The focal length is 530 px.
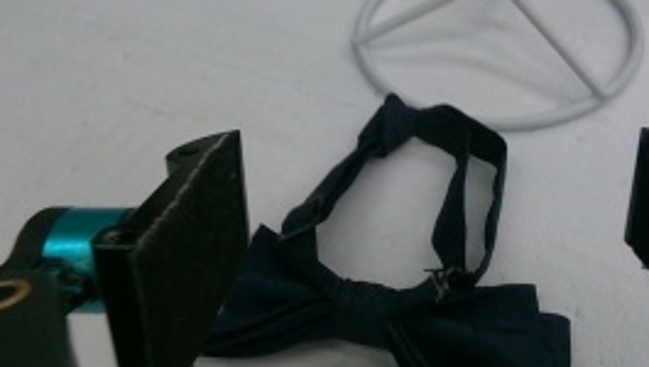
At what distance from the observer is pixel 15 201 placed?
0.774 ft

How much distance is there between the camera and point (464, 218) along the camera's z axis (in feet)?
0.604

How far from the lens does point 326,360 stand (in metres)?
0.172

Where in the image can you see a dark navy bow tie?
(415, 326)

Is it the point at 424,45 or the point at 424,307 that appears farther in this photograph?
the point at 424,45

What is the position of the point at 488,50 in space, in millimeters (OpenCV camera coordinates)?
(80, -65, 247)

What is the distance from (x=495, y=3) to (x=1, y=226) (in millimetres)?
250

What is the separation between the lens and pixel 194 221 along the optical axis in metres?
0.082

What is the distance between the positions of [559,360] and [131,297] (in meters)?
0.126

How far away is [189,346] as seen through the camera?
0.264 ft

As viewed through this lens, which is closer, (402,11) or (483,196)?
(483,196)

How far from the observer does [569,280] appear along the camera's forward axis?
17.2 centimetres

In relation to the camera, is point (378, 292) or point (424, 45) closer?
point (378, 292)

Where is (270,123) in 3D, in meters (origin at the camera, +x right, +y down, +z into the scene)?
(-0.023, -0.027, 0.240)

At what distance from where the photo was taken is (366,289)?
164 mm

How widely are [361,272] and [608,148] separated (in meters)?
0.110

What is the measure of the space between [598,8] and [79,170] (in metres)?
0.259

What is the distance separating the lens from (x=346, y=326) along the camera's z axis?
0.541ft
